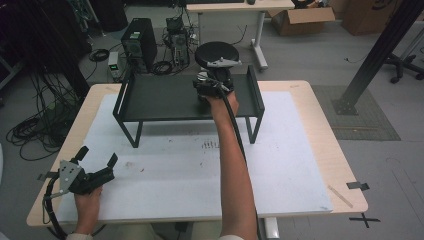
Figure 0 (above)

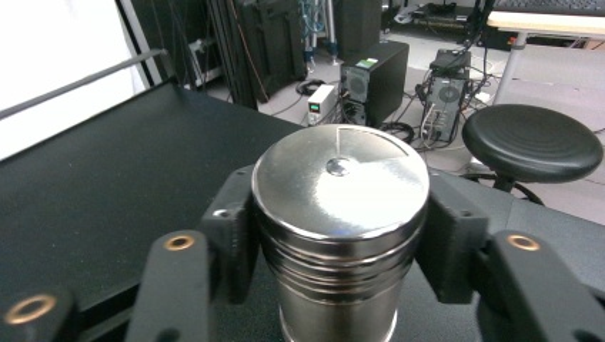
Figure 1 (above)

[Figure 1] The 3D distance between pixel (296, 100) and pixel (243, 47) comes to 0.7 metres.
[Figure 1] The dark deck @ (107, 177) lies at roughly 0.2 metres from the camera.
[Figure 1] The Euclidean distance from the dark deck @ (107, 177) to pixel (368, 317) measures 0.2 metres.
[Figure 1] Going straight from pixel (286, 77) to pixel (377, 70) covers 0.8 metres.
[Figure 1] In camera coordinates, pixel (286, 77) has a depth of 2.0 metres.
